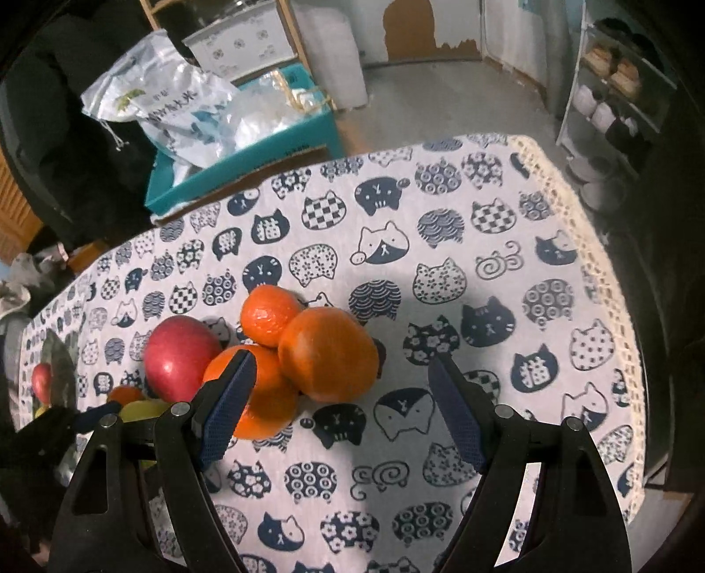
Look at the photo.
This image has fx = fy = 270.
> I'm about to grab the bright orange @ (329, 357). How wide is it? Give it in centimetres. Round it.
6
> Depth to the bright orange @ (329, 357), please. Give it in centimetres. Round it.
14
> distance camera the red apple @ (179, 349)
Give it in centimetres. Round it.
16
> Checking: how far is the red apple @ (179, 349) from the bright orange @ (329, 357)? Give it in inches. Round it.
4
